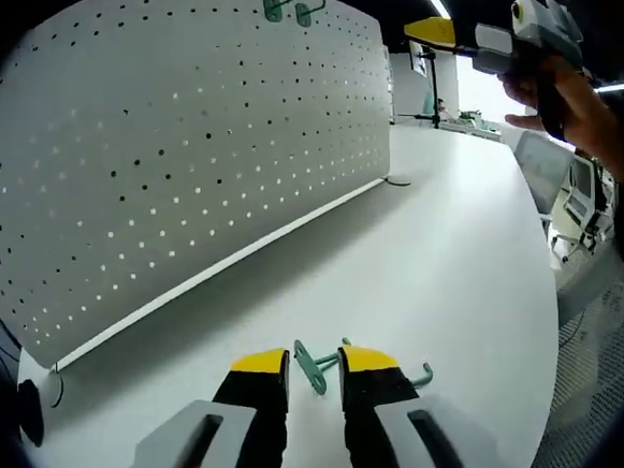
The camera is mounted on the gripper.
(1) How far off is the green hook at (313, 366) from whoever took this picture in millimeters?
Solution: ~131 millimetres
(2) Depth to the white table at (438, 267), please. Give it in millimeters.
Solution: ~224 millimetres
(3) Does the camera see point (339, 275) from a shorter distance than point (334, 227)? Yes or no?
Solution: yes
